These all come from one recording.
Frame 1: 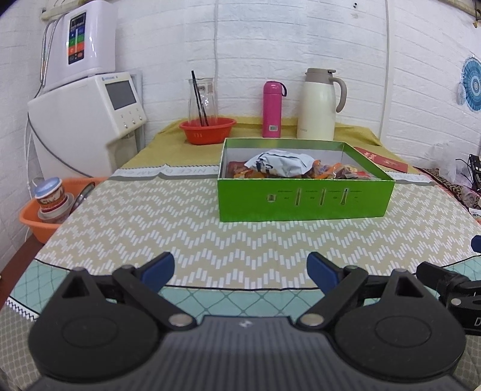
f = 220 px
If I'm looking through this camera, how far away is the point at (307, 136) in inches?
27.8
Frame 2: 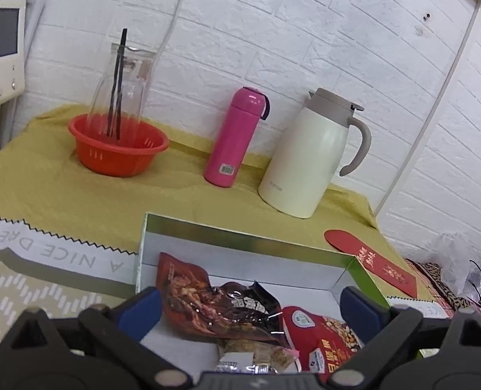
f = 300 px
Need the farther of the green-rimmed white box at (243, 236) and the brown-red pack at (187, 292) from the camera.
green-rimmed white box
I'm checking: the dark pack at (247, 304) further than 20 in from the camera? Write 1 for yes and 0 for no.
0
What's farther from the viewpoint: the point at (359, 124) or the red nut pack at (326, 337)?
point at (359, 124)
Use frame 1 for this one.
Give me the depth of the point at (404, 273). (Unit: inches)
3.1
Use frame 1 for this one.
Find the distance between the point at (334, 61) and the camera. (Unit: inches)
26.0
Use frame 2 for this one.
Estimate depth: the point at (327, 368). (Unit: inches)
9.7
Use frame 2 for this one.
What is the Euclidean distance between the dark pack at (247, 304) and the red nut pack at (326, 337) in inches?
3.7
